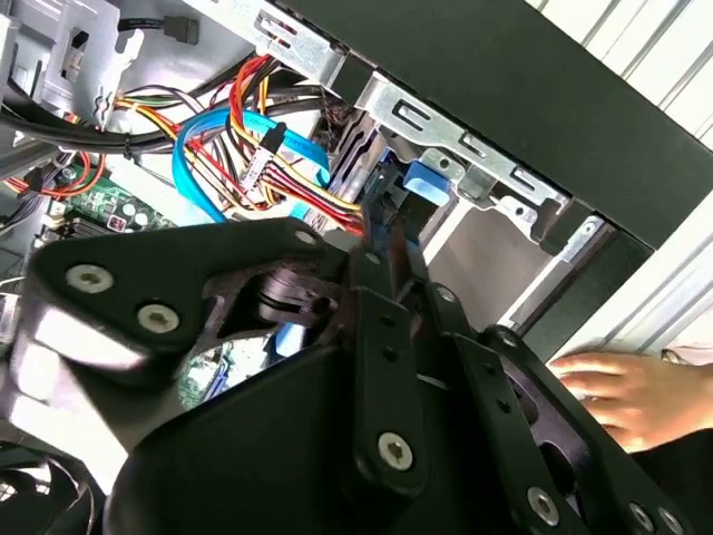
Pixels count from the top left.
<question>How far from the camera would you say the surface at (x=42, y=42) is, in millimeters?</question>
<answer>Approximately 258 mm.</answer>
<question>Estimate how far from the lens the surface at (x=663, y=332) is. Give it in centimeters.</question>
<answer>About 41.0 cm from the camera.</answer>
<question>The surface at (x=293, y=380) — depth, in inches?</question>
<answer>It's 3.1 in away.</answer>
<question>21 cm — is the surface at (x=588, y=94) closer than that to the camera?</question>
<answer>Yes</answer>
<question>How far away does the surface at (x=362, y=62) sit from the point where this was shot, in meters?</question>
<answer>0.130 m, roughly.</answer>
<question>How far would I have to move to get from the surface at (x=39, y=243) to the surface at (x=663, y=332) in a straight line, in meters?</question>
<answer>It comes to 0.521 m.</answer>
